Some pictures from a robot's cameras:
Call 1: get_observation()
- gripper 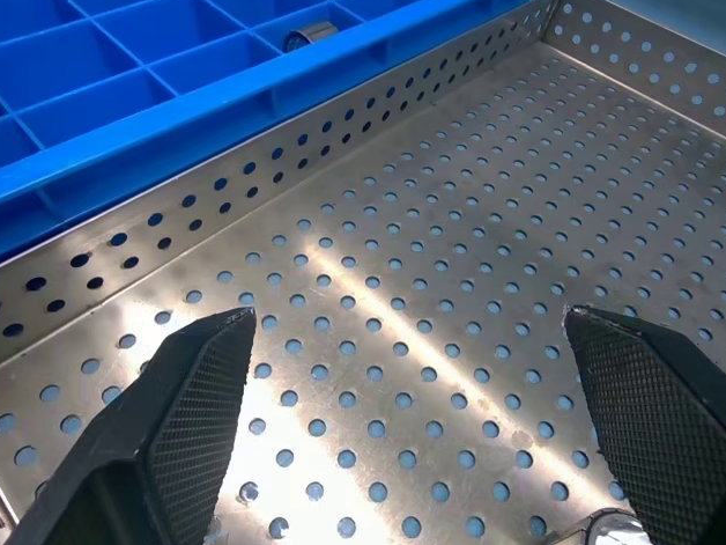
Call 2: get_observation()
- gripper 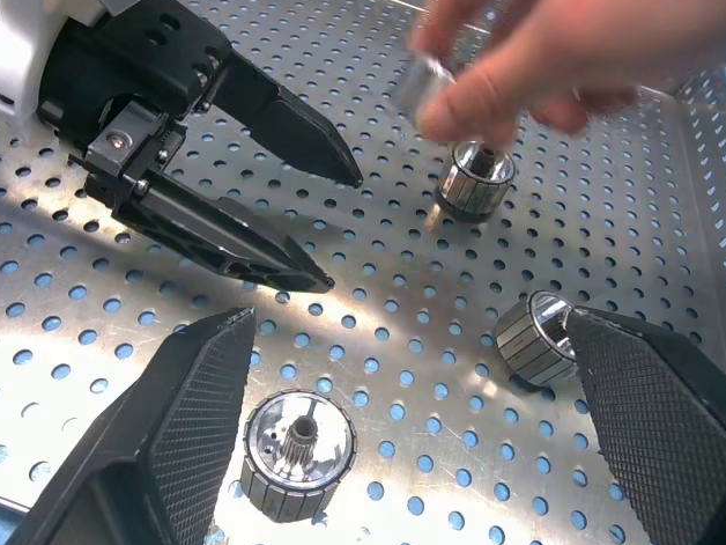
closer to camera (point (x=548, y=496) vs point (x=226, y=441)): point (x=226, y=441)
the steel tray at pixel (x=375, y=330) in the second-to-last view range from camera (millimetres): 207
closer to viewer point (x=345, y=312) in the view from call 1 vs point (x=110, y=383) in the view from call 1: point (x=110, y=383) in the view from call 1
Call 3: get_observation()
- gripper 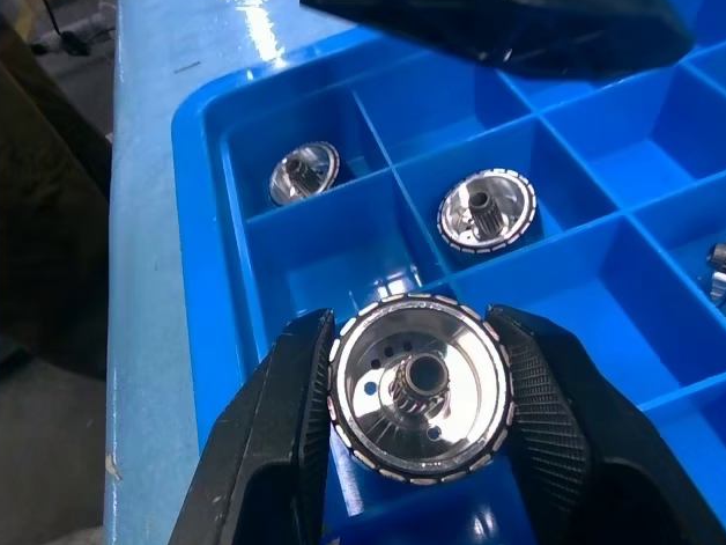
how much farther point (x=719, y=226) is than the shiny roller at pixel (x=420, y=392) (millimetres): 66
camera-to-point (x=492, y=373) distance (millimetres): 87
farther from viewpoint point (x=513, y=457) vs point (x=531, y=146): point (x=531, y=146)
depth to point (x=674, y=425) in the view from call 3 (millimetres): 125
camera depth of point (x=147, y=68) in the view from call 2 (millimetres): 136
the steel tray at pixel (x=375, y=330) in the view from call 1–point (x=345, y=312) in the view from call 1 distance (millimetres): 16
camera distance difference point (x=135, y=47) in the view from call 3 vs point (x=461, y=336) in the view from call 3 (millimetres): 232
